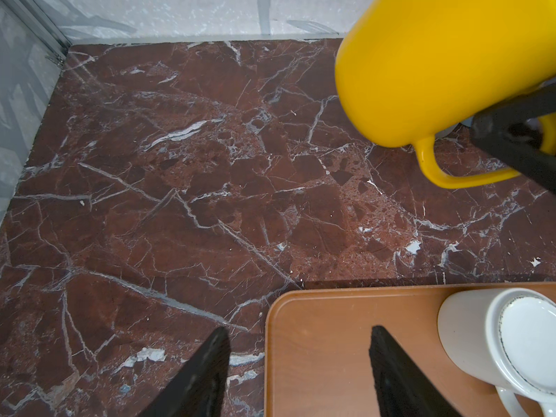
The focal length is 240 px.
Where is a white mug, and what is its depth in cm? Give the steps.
Position in the image: (509, 337)
Opposite edges: (483, 380), (555, 304)
Apparent span = sqrt((555 - 483)^2 + (380 - 304)^2) = 105 px
True span: about 9.0 cm
Depth = focal length * true span / apparent span = 240 * 9.0 / 105 = 20.6 cm
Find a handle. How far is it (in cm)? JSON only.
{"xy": [554, 130], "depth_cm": 10.3}
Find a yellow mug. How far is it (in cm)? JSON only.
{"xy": [433, 59], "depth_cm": 9.4}
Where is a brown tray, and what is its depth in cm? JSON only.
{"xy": [318, 379], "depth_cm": 25.7}
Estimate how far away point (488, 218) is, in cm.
32.4
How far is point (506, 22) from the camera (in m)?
0.078
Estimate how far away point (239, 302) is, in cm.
28.5
